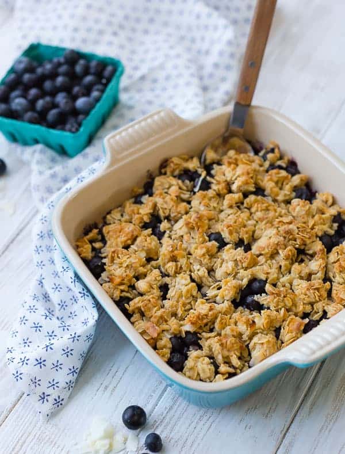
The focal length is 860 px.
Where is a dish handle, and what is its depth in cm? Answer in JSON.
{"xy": [141, 135], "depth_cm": 77.0}
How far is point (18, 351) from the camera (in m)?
0.720
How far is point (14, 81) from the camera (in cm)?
89.6
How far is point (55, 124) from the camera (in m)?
0.864
